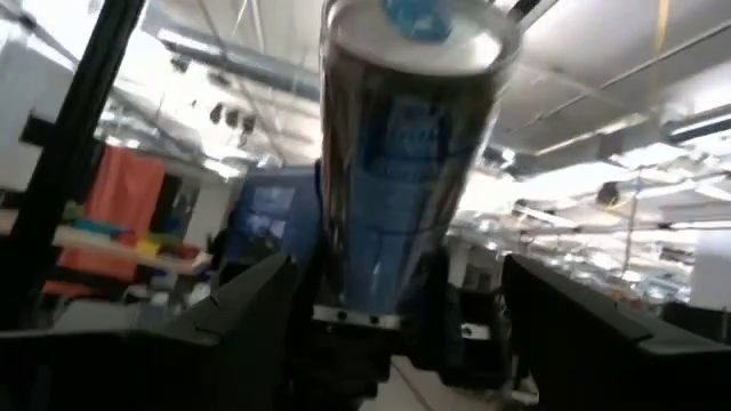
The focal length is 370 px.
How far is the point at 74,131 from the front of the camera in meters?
0.51

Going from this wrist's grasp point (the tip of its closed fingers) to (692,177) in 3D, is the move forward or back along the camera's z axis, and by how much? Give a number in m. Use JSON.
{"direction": "forward", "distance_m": 3.155}

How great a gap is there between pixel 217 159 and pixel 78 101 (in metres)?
4.43

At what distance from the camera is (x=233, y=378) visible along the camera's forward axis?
0.221 ft

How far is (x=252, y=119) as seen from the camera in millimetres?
4647

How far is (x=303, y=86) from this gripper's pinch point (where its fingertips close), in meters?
3.98

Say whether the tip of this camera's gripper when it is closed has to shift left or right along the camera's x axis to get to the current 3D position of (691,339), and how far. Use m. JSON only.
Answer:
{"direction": "right", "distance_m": 0.042}

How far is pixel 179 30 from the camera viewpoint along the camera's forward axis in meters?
3.54

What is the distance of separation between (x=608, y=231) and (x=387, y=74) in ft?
16.47

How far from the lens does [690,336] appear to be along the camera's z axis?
6.2cm

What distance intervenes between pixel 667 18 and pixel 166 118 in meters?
4.73

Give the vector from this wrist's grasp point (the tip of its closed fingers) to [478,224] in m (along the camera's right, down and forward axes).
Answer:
(1.357, 0.217, 4.639)

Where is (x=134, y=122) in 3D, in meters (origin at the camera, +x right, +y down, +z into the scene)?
(-2.799, -0.981, 4.277)

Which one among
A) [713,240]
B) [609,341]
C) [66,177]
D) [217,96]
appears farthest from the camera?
[217,96]

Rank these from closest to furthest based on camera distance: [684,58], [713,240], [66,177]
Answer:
[66,177] → [684,58] → [713,240]

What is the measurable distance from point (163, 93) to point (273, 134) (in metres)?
1.31

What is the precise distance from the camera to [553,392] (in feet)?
0.27

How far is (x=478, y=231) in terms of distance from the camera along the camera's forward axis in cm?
473.3

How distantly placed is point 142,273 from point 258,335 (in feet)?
11.32

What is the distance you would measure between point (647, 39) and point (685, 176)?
1.71 m

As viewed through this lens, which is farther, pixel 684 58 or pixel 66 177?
pixel 684 58

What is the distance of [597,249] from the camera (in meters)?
4.33

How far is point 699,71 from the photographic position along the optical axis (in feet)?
7.84

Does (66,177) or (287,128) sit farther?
(287,128)

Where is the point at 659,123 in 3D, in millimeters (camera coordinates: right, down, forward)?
(2313, -663, 2926)

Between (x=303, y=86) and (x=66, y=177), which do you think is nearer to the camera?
(x=66, y=177)

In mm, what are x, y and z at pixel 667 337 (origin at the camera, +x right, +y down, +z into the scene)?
(49, 22, 60)
